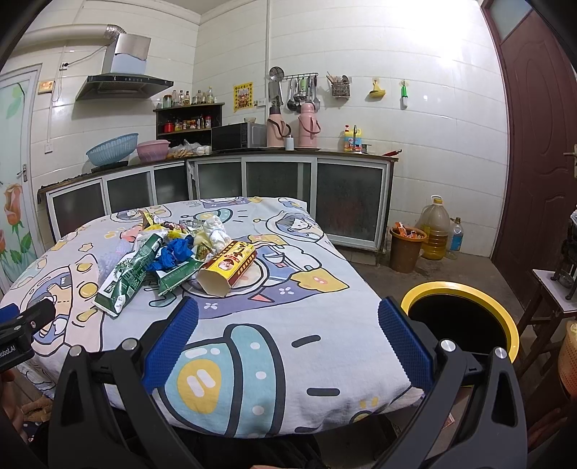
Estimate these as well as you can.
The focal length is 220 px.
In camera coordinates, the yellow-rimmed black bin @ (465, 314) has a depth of 36 centimeters.
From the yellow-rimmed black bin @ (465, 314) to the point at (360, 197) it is 111 centimeters.
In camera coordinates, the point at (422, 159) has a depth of 155 centimeters.
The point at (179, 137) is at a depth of 223 centimeters.
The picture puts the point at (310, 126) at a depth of 166 centimeters.
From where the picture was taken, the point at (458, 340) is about 37 centimeters away.
